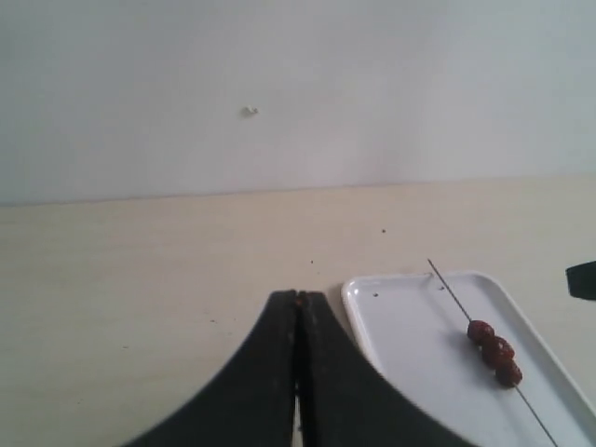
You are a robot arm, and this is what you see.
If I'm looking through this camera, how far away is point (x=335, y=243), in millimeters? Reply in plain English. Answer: Measured from the camera, point (x=335, y=243) is 596 millimeters away.
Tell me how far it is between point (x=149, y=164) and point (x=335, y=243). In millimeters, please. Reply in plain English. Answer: The real-world distance between point (x=149, y=164) and point (x=335, y=243) is approximately 268 millimeters.
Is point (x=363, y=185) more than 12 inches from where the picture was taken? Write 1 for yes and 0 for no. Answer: 1
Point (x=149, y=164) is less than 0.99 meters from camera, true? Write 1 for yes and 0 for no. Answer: 1
